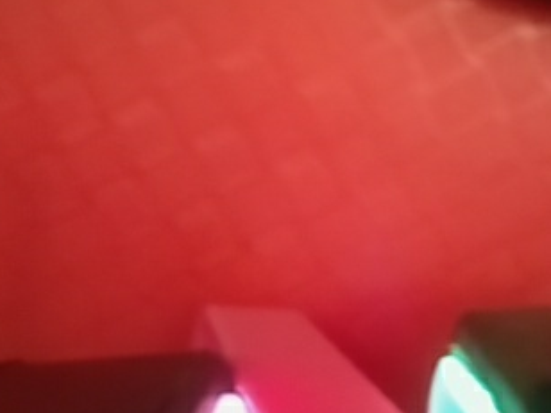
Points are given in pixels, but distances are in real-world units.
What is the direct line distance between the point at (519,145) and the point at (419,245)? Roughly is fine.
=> 0.02 meters.
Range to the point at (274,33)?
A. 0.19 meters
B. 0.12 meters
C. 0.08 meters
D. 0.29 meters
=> C. 0.08 meters
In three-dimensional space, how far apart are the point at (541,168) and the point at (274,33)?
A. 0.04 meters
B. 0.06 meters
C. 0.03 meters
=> A. 0.04 meters
